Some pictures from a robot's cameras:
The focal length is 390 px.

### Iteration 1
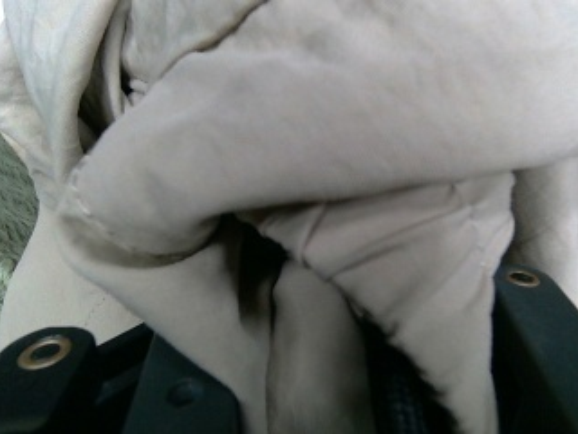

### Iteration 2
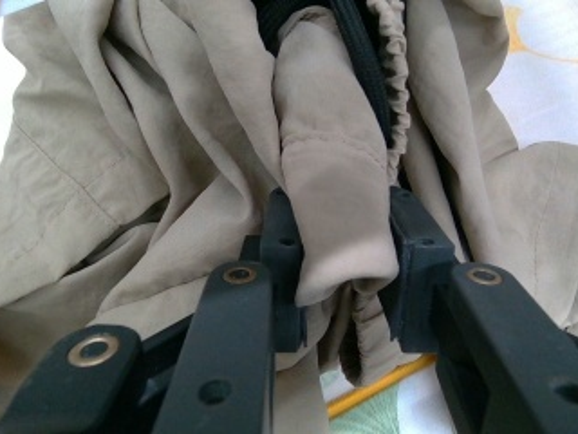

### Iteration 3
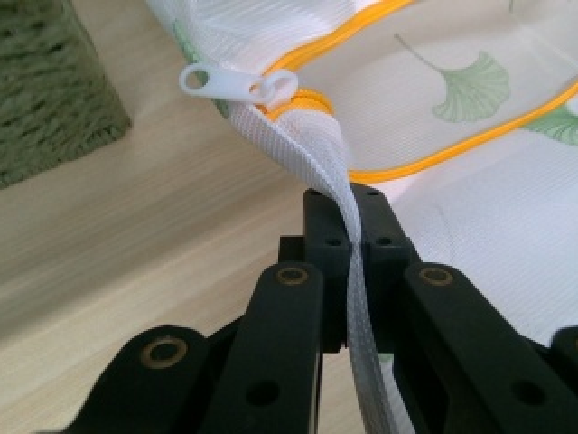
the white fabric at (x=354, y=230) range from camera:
9.3 cm
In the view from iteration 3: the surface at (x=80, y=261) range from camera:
16.7 cm
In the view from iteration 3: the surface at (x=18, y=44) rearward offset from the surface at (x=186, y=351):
3.6 cm
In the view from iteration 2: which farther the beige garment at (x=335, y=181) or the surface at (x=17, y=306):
The surface at (x=17, y=306)
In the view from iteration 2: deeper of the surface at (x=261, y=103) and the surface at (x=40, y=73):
The surface at (x=40, y=73)
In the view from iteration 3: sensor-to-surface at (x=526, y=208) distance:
18.1 cm
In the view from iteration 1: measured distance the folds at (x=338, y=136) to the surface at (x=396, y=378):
3.8 cm
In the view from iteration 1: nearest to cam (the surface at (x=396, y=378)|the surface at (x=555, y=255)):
The surface at (x=396, y=378)
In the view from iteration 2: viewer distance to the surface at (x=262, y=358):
5.4 cm
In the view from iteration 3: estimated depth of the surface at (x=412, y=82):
19.2 cm
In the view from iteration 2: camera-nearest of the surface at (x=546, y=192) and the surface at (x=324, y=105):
The surface at (x=324, y=105)
